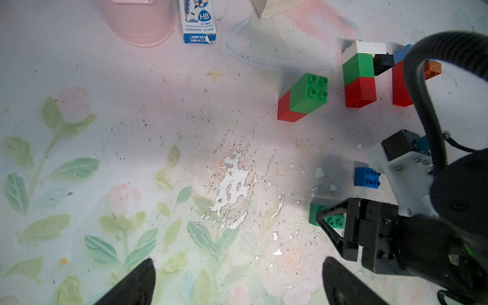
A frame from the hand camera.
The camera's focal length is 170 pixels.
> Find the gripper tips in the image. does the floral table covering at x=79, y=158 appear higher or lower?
Higher.
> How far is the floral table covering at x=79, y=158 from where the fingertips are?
Roughly 0.247 m.
